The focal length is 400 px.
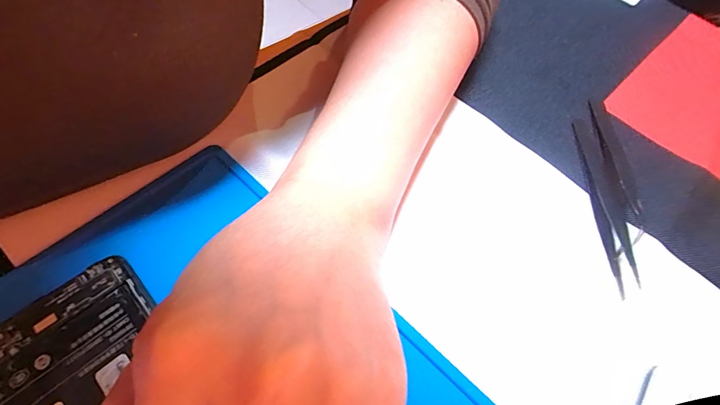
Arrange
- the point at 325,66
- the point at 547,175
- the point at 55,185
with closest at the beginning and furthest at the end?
the point at 55,185
the point at 547,175
the point at 325,66

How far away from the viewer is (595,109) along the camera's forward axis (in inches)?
10.01

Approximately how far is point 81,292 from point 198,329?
10.4 centimetres

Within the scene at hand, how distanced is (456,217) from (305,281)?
245 mm

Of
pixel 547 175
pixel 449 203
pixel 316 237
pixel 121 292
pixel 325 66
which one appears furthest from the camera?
pixel 449 203

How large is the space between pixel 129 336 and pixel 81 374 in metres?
0.020

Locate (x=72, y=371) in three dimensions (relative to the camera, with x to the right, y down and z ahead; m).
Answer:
(-0.113, 0.066, 0.156)

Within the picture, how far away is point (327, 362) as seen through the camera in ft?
0.362

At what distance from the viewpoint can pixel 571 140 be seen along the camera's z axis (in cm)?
24.4

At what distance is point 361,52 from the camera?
0.682ft

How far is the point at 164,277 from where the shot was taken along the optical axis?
190mm

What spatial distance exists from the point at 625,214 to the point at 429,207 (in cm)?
17.6

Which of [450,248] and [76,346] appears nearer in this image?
[76,346]

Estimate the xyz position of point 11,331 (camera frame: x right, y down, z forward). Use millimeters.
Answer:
(-140, 52, 160)

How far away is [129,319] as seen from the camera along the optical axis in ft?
0.545

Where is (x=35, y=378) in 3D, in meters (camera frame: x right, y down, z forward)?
(-0.125, 0.068, 0.154)

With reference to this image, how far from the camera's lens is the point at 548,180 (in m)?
0.240

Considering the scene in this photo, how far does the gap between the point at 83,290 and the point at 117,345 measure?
30 mm

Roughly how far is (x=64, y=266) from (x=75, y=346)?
0.042 metres

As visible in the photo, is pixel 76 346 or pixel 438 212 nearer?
pixel 76 346

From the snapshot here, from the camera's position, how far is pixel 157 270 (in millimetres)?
191

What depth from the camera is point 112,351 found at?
0.525 feet

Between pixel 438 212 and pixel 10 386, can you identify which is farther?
pixel 438 212
